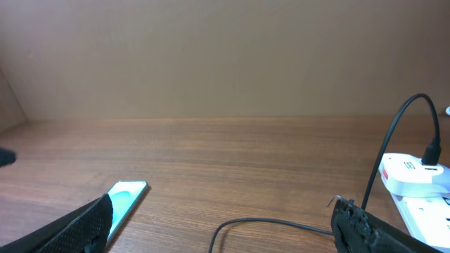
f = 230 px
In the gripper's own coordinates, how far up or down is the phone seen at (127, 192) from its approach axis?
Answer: 7.8 in down
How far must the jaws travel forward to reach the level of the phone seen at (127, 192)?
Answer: 9.4 in
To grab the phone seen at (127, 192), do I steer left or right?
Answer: left
